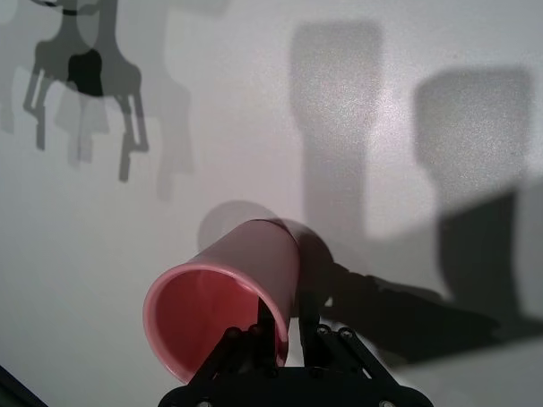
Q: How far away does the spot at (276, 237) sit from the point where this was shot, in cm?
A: 20.1cm
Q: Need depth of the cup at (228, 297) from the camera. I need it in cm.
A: 21.0cm
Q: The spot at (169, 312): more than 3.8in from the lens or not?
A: yes
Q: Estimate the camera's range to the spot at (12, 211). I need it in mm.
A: 308mm
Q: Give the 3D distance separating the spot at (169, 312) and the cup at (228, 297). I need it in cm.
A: 4.5cm
